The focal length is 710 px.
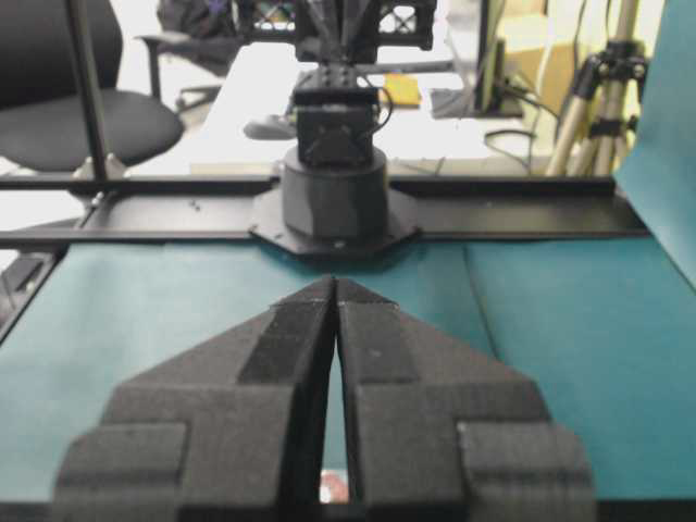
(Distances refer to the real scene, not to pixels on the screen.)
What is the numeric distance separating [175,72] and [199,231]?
3059 mm

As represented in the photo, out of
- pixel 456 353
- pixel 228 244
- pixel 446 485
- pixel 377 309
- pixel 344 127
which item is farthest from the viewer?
pixel 228 244

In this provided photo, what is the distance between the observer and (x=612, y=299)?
713mm

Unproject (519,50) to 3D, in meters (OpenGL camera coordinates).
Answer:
(0.427, 0.538, -1.718)

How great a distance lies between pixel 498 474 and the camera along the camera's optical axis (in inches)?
3.02

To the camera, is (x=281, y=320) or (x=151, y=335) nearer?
(x=281, y=320)

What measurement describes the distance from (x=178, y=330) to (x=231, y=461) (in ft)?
2.01

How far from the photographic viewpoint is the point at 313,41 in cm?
69.4

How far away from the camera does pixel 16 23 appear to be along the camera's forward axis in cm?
209.0

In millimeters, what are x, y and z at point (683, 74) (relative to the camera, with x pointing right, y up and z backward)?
(347, 202, -722)

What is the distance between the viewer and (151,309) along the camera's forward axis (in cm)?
70.2

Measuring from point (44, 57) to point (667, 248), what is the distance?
2.00m

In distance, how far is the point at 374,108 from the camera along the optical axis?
70.7cm

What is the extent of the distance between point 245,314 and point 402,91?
3.287ft

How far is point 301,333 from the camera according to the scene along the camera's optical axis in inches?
4.46

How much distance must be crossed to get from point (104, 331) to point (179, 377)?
0.61 meters

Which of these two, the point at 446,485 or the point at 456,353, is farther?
the point at 456,353

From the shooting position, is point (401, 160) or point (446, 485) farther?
point (401, 160)

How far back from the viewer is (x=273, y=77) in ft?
5.59

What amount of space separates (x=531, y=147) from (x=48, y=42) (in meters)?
1.59

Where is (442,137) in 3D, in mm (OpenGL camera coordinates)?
(189, 258, -1360)

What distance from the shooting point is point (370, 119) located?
70.3 cm

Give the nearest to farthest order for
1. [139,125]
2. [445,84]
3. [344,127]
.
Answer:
[344,127] → [445,84] → [139,125]
